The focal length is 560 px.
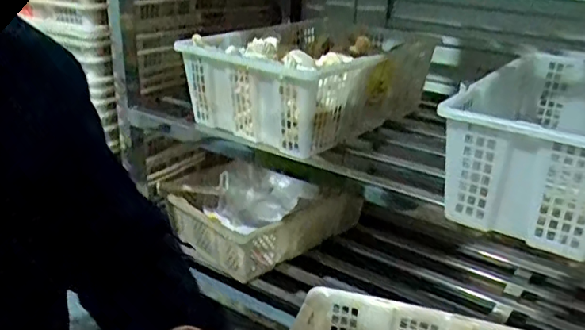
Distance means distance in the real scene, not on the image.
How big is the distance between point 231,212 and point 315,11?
2.525 feet

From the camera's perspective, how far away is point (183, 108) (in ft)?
4.268

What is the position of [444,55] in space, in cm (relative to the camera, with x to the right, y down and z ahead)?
(40.0, -28.7, 146.4)

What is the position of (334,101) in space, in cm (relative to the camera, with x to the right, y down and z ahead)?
(7.7, -11.6, 100.8)

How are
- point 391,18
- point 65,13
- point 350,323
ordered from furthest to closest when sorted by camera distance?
point 391,18
point 65,13
point 350,323

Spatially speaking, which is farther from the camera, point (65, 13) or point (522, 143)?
point (65, 13)

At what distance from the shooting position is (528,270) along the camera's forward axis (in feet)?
4.786

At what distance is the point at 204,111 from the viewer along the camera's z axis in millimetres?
1129

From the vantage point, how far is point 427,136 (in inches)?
45.71

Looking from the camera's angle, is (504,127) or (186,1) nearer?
(504,127)

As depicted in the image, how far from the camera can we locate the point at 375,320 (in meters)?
0.861

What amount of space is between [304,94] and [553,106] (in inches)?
22.59

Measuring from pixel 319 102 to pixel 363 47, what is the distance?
267mm

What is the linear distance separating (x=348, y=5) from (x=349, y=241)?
0.722 m

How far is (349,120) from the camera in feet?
3.654

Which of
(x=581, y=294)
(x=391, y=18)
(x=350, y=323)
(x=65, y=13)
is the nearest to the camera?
(x=350, y=323)

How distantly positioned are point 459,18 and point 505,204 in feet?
2.697

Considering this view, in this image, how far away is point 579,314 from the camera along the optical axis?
1298 mm

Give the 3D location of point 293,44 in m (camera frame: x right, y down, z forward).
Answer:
(0.003, -0.267, 1.239)

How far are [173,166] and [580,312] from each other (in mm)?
1084

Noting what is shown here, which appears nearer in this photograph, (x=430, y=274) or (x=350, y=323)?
(x=350, y=323)

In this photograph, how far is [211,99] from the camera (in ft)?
3.600

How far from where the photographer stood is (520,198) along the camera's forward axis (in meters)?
0.712
